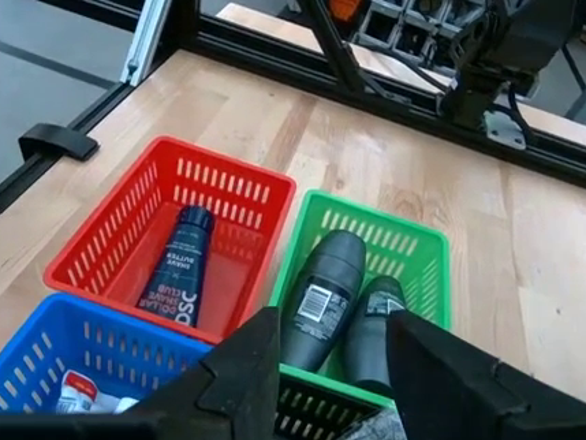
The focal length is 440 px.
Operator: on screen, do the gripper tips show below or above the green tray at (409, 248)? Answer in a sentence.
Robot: In the frame, the gripper tips are below the green tray at (409, 248).
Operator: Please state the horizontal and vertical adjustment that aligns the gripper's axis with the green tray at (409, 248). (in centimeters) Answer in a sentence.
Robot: To center the green tray at (409, 248) on the tool axis, the gripper moves 8.2 cm right and 6.6 cm down.
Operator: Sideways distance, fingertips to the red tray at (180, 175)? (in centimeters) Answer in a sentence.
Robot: The left/right gap between the gripper fingers and the red tray at (180, 175) measures 9.7 cm left.
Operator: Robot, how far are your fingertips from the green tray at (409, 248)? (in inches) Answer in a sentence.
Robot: The Euclidean distance from the gripper fingertips to the green tray at (409, 248) is 9.8 in.
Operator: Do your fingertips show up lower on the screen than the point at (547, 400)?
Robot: No.
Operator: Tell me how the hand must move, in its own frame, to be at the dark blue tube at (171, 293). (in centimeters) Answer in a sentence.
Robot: Using the gripper's own axes, the move from the fingertips to the dark blue tube at (171, 293) is 8.9 cm left, 7.7 cm down and 16.9 cm forward.
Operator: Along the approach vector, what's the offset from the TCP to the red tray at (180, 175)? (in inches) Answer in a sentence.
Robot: The forward offset of the red tray at (180, 175) from the gripper's fingertips along the tool axis is 9.9 in.
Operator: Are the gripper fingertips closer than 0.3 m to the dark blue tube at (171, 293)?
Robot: Yes
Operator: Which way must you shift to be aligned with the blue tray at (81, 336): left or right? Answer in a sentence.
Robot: In the photo, the blue tray at (81, 336) is found to the left of the gripper.
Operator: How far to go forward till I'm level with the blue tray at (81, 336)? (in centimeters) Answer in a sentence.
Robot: Depth-wise, along the approach, the blue tray at (81, 336) lies in front of the fingers by 11.5 cm.
